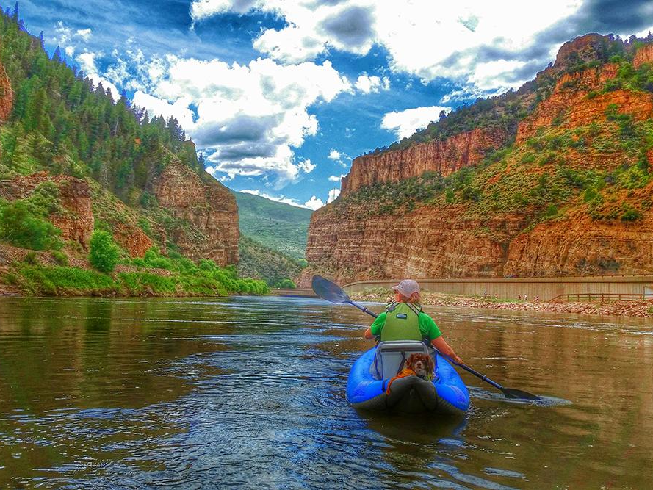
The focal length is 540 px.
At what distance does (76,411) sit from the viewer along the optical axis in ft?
21.2

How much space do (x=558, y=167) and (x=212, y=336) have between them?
6798 cm

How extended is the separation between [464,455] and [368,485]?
1.37m

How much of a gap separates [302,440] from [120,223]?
240 feet

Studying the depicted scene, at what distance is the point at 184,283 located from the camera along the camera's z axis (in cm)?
6544

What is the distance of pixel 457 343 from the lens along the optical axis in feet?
54.7

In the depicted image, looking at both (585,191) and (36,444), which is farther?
(585,191)

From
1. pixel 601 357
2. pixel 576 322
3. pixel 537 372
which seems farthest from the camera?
pixel 576 322

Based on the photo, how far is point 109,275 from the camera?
49.4m

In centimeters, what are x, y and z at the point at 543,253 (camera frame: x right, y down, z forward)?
(2612, 97, 6528)

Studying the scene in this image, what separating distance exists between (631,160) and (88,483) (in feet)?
244

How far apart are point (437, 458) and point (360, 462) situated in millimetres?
777

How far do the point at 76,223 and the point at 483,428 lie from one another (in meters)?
55.5

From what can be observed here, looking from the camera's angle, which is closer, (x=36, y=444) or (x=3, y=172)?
(x=36, y=444)

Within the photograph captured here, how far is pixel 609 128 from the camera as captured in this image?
7426cm

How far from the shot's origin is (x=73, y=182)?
5713 cm

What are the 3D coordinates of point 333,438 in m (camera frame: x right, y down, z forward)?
(0.07, 2.08, 5.81)

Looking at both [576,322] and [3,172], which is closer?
[576,322]

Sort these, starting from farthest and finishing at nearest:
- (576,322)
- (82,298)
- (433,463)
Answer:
(82,298) > (576,322) > (433,463)

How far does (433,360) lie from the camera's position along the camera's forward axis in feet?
25.4

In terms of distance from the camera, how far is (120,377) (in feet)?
29.1

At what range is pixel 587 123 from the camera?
257 feet

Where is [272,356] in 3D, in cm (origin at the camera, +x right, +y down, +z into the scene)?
(-126, 258, 1254)
